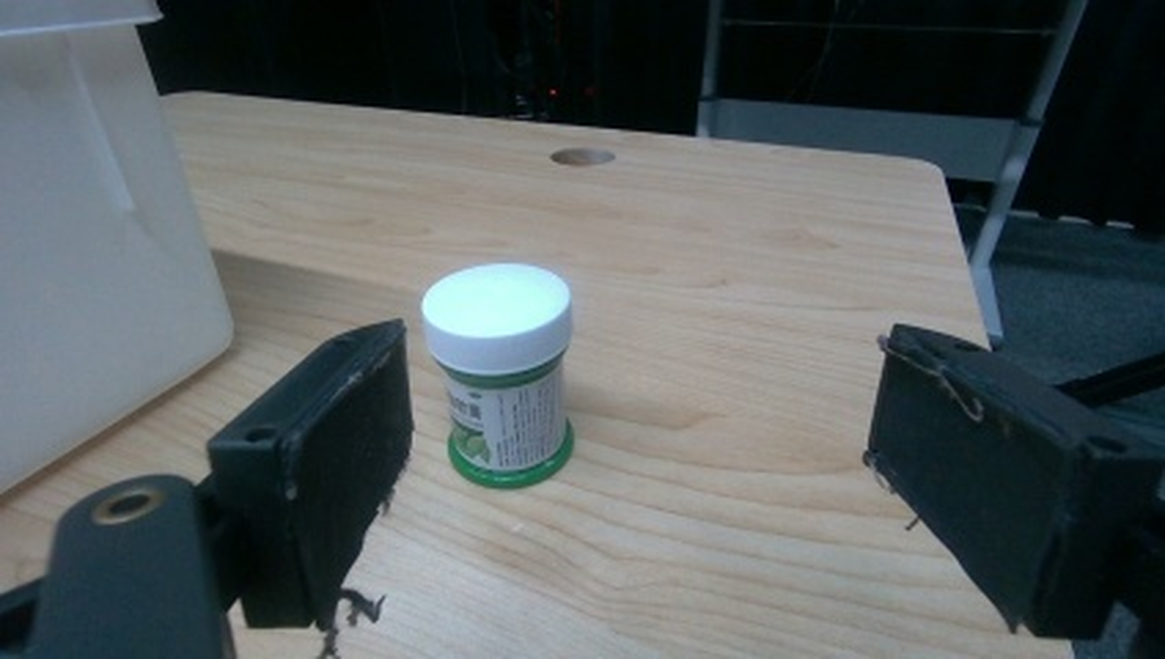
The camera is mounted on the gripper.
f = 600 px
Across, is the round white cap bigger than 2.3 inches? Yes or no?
no

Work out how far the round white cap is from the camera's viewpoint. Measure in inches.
6.2 inches

